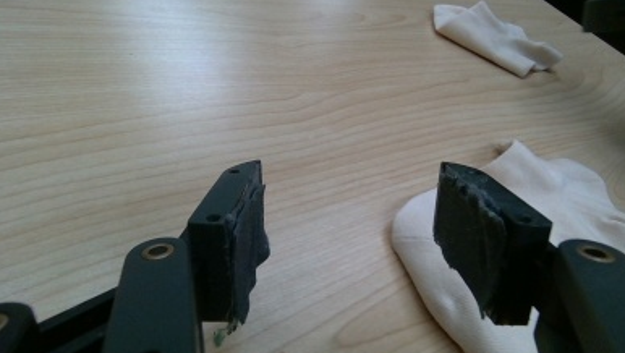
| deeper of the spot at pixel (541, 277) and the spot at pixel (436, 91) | the spot at pixel (436, 91) |
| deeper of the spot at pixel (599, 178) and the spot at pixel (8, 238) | the spot at pixel (599, 178) |
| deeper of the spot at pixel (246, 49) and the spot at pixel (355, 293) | the spot at pixel (246, 49) |
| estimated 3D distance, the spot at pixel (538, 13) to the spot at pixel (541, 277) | 528 mm |
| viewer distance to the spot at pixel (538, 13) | 467 mm |
